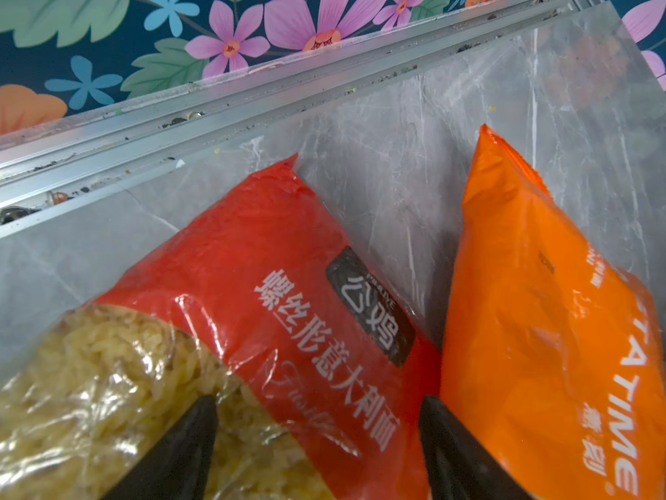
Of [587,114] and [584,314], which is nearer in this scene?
[584,314]

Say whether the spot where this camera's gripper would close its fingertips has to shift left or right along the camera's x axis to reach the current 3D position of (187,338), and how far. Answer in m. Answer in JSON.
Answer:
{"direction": "left", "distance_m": 0.043}

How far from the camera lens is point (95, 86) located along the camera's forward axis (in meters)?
0.165

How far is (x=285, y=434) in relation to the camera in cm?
9.2

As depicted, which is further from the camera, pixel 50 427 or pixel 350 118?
pixel 350 118

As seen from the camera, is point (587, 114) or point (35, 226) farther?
point (587, 114)

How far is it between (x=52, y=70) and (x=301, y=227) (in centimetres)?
16.5

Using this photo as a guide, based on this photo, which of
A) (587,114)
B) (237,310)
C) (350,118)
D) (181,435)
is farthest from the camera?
(587,114)

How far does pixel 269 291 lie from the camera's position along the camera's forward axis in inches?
3.95

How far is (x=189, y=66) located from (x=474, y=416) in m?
0.251

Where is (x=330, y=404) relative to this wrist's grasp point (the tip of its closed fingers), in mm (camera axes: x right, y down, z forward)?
(4, -1, 5)

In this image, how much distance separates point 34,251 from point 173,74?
0.451 ft

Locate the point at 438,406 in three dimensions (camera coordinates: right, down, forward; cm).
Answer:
(3.1, 4.4, 8.5)

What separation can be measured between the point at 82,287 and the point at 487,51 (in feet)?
1.087

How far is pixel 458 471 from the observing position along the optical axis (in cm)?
7.0

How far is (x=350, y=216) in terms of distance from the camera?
0.567ft

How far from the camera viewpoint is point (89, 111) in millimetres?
173

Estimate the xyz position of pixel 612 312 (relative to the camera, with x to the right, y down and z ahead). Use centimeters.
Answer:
(14.0, 2.9, 14.6)

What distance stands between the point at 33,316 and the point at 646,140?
51.6 cm

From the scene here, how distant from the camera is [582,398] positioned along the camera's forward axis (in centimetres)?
13.1

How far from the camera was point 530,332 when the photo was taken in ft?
0.391

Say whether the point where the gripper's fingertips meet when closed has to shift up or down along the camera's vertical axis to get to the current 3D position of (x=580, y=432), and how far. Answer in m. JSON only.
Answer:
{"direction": "down", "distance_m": 0.023}

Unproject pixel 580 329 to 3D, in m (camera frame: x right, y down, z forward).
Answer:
(0.117, 0.035, 0.137)

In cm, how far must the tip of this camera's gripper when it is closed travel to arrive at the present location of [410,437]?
3.8

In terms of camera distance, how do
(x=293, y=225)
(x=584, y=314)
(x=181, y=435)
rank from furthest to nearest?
(x=584, y=314) > (x=293, y=225) > (x=181, y=435)

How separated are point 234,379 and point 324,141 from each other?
0.139m

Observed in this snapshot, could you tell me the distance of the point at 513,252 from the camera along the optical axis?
0.125 m
